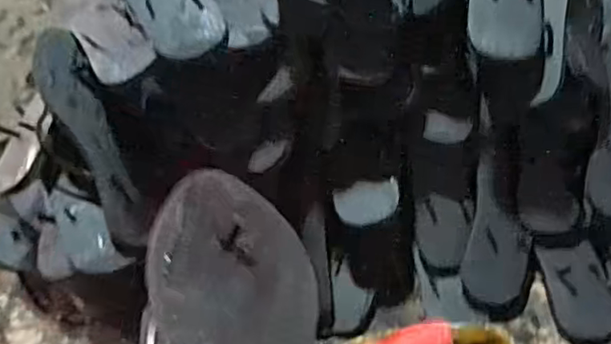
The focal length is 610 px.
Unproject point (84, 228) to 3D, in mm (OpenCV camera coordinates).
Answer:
(-230, 61, 710)

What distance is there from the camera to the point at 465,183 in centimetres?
69.3

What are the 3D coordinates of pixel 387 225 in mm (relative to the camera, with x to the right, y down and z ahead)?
(103, 64, 720)

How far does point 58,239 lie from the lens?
2.344 ft

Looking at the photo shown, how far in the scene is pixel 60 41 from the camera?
68.0 centimetres

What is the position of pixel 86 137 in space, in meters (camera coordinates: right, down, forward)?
(-0.225, -0.037, 0.698)

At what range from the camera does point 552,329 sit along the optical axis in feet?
2.153

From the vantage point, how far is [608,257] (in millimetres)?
651

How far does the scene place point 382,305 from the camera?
721 millimetres

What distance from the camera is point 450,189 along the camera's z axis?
698 millimetres

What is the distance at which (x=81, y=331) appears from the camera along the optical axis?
30.61 inches

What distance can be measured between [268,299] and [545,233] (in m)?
0.415

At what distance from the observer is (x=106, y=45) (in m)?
0.671
